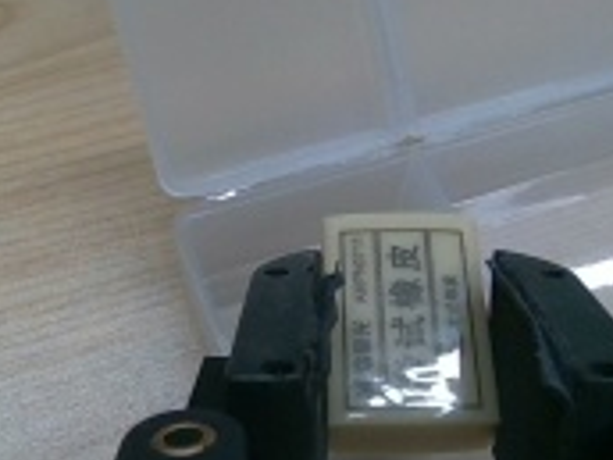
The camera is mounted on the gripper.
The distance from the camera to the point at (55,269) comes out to 13.6 cm.
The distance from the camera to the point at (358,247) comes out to 10.3 cm.
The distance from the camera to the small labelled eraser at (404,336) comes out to 9.4 cm.
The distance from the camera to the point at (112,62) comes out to 16.3 cm.
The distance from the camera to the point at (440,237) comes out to 10.4 cm.
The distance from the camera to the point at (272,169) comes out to 12.7 cm.
